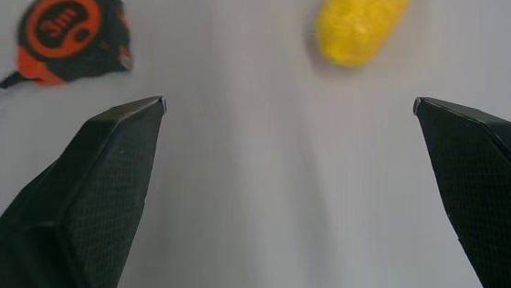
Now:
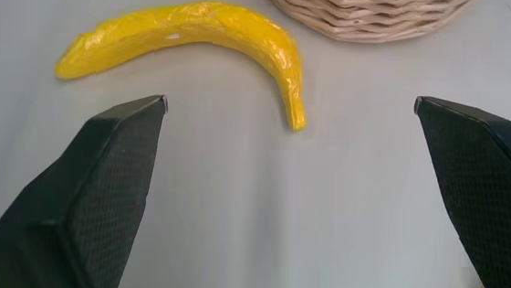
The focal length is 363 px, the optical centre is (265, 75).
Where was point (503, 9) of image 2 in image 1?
out of view
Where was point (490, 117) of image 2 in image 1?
on the gripper
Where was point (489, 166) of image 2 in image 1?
on the gripper
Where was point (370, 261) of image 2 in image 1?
[229, 60]
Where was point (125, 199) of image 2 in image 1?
on the gripper
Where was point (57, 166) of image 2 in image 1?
on the gripper
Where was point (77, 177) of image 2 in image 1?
on the gripper
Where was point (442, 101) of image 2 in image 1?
on the gripper
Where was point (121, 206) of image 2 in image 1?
on the gripper
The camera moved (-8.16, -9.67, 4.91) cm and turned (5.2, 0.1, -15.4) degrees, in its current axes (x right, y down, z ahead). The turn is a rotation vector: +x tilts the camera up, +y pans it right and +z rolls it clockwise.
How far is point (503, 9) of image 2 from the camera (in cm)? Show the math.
Match in image 1: out of view, so can't triangulate
Depth ≈ 30.6 cm
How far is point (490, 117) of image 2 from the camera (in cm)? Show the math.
Match in image 1: it moves with the camera, so can't triangulate
Depth ≈ 7.6 cm
